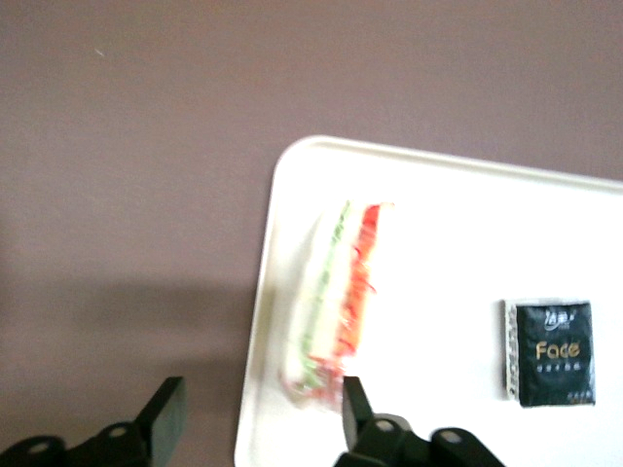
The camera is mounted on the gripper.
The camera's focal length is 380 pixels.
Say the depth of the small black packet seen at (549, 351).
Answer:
about 26.3 centimetres
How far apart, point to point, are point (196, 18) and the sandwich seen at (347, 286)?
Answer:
about 23.4 centimetres
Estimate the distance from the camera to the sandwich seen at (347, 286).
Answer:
about 23.8 centimetres
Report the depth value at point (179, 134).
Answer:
about 28.4 centimetres
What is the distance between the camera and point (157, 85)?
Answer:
about 28.5 centimetres
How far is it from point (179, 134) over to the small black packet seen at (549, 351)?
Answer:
about 31.0 centimetres
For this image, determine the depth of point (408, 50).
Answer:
about 29.4 centimetres
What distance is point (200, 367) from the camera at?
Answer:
about 27.8 centimetres
